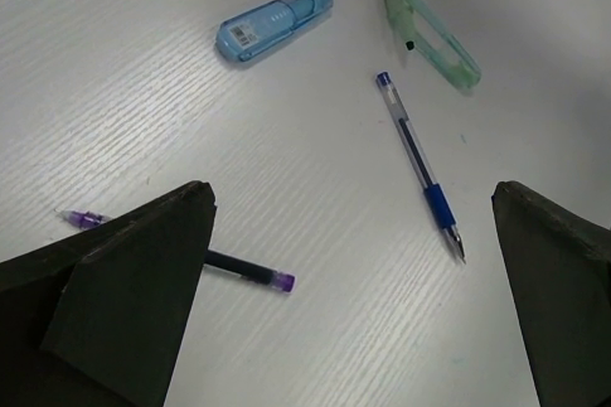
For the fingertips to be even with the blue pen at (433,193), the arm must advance 9 centimeters.
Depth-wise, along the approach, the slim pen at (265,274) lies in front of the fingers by 3 centimeters.
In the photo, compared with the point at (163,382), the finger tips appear higher.
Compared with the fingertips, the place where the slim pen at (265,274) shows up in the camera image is lower.
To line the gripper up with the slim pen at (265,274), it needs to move 5 centimeters to the left.
